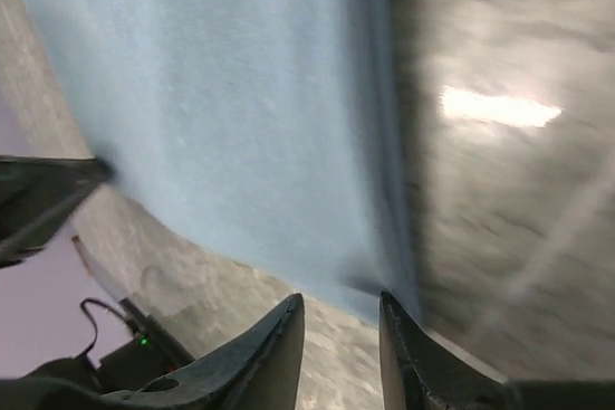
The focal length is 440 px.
The straight-line distance between the gripper tips and the grey-blue cloth located at (237, 102) is 0.08 m.
